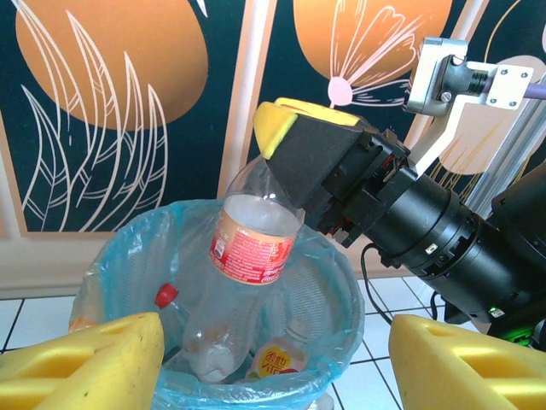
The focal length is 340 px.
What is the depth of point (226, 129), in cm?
54.8
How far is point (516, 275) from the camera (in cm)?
20.0
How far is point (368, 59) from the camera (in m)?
0.54
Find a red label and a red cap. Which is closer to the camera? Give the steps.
Red label: at (251, 256), depth ≈ 24.5 cm
Red cap: at (167, 292), depth ≈ 43.6 cm
Compare the depths: 24.5 < 43.6
Answer: red label
